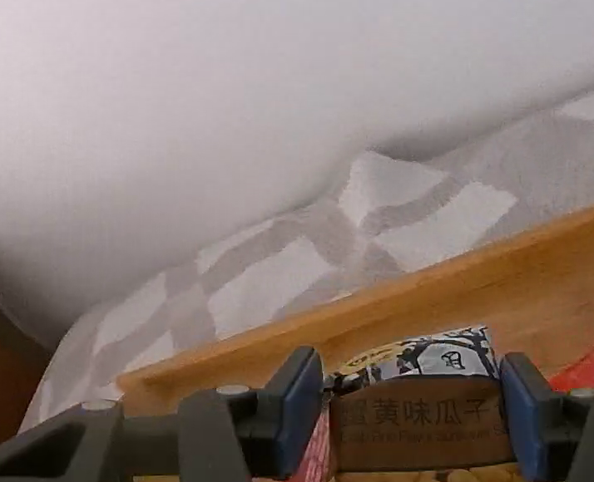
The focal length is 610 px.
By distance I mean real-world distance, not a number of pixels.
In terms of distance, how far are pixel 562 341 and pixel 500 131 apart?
9.21 inches

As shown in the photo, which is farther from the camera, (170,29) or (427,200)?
(170,29)

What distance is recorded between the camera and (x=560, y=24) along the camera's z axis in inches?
15.77

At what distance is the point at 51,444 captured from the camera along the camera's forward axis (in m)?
0.084

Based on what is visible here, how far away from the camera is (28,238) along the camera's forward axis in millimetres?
638

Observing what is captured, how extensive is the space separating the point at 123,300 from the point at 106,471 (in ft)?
1.803

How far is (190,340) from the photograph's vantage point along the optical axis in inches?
17.78

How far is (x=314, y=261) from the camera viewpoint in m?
0.441

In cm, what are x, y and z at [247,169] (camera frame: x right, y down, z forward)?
(-4.3, -6.2, 53.5)

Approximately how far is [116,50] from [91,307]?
1.005 feet

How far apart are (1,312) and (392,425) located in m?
0.701

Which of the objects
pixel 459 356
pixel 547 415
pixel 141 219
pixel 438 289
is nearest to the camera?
pixel 547 415

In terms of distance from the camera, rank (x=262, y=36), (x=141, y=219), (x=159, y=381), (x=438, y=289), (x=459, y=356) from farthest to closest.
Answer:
(x=141, y=219) → (x=262, y=36) → (x=159, y=381) → (x=438, y=289) → (x=459, y=356)

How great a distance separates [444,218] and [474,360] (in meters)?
0.266

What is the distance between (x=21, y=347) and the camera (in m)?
0.688

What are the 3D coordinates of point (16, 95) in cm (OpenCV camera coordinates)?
(-26.4, -12.8, 52.4)

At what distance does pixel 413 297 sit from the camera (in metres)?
0.308

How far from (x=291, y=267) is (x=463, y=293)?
17.8cm

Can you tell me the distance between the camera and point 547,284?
273 mm

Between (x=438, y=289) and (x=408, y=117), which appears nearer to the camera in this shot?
(x=438, y=289)

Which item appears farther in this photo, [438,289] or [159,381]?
[159,381]

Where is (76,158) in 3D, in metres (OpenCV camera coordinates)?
(-0.209, -0.075, 0.558)

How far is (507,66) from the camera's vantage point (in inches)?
16.99
